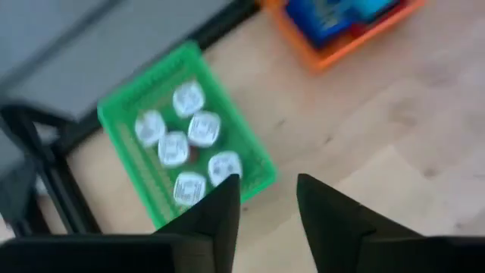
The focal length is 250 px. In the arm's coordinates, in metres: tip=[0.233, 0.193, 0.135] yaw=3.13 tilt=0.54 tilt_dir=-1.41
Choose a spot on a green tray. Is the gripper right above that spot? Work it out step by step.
Green tray: pixel (145, 79)
Going straight down, the gripper lands at: (270, 183)
Offset right in the picture ≈ -0.119 m
Offset up in the picture ≈ 0.101 m
Picture right, in the arm's axes = (cos(yaw), sin(yaw)) = (cos(3.13), sin(3.13)) = (-1.000, 0.012)
Picture up, in the arm's axes = (-sin(yaw), cos(yaw)) = (-0.012, -1.000)
Move = offset right × picture right + offset up × picture up = -0.119 × (-1.000, 0.012) + 0.101 × (-0.012, -1.000) = (0.118, -0.102) m
Goal = tip + move = (0.233, 0.193) + (0.118, -0.102) = (0.351, 0.091) m
Distance to move = √(0.118² + (-0.102)²) = 0.156 m
Lined up (within 0.02 m)? 0.156 ≥ 0.02, so no
